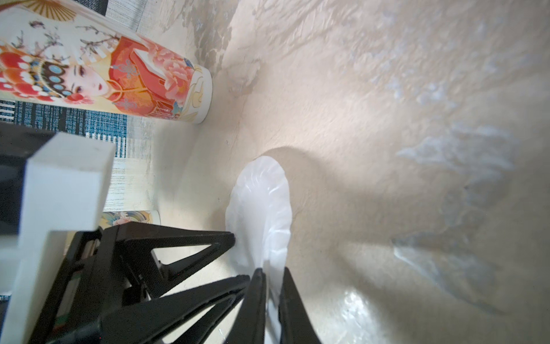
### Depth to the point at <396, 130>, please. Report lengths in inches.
3.5

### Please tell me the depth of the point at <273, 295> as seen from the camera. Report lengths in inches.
3.5

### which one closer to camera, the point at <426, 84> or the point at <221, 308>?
point at <426, 84>

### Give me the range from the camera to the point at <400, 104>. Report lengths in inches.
3.5

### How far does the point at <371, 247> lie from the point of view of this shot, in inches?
3.8

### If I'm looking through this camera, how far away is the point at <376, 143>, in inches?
3.8

